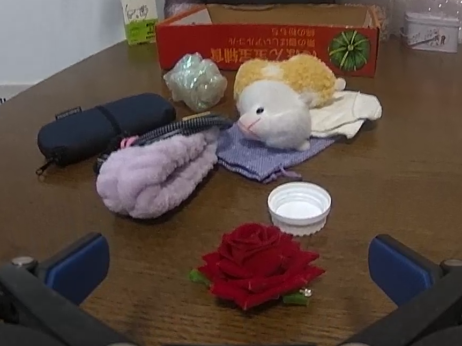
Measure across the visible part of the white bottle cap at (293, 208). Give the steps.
Real span ≈ 4.0 cm
Opposite edges: (268, 208), (331, 208)
Apparent span = 331 − 268 = 63 px
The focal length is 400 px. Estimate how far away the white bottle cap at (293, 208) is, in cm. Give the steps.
Depth = focal length × real span ÷ apparent span = 400 × 4.0 ÷ 63 = 25.4 cm
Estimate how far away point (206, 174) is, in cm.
30.1
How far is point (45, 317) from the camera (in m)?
0.06
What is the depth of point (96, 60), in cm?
70.6
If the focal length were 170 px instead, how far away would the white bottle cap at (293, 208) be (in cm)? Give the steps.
Depth = focal length × real span ÷ apparent span = 170 × 4.0 ÷ 63 = 10.8 cm
